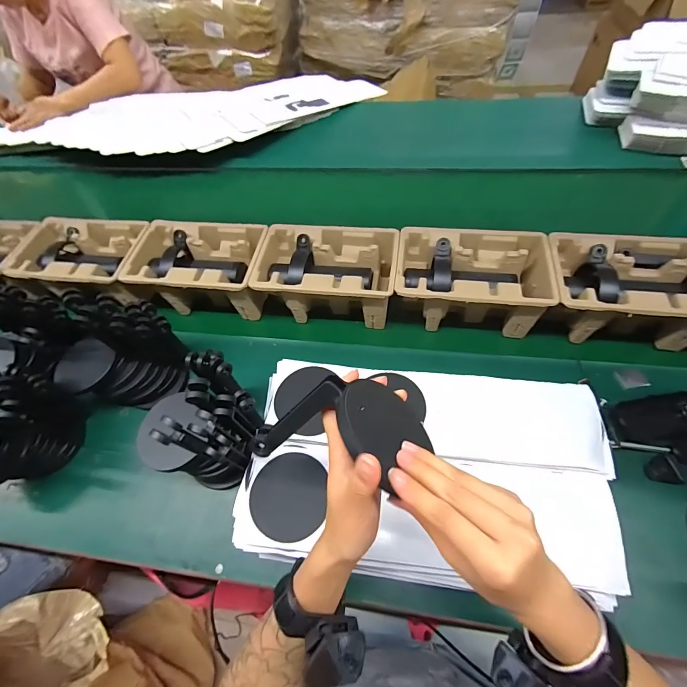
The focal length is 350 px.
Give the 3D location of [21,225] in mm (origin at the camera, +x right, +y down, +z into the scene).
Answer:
(-610, -223, 668)

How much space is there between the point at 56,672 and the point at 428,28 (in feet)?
8.255

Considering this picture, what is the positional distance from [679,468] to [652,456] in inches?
1.34

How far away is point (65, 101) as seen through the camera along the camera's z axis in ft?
3.311

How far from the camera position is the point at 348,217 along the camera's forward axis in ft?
3.741

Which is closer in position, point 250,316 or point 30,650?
point 250,316

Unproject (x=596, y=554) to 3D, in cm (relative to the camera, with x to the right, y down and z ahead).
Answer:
(25.7, 21.4, 35.8)

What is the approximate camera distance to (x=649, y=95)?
2.534 ft

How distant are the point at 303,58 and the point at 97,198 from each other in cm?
126.0

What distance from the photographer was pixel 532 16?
2.336 feet

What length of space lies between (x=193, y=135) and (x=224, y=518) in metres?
0.880

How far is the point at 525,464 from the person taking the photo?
16.18 inches

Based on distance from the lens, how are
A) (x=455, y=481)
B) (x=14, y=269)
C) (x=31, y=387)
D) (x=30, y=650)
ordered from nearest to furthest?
(x=455, y=481) < (x=31, y=387) < (x=14, y=269) < (x=30, y=650)

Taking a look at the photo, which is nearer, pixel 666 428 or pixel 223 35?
pixel 666 428

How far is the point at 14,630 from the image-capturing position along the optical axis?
2.091 ft

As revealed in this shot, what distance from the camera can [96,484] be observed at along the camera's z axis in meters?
0.528

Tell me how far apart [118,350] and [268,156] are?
0.690m

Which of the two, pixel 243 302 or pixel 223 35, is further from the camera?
pixel 223 35

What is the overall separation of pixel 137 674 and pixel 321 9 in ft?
7.724

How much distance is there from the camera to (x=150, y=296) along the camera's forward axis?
67.9cm

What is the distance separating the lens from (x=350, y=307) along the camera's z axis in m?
0.625

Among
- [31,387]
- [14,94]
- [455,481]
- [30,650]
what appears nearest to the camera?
[455,481]

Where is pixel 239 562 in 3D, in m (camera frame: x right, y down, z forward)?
(-0.133, 0.281, 0.453)
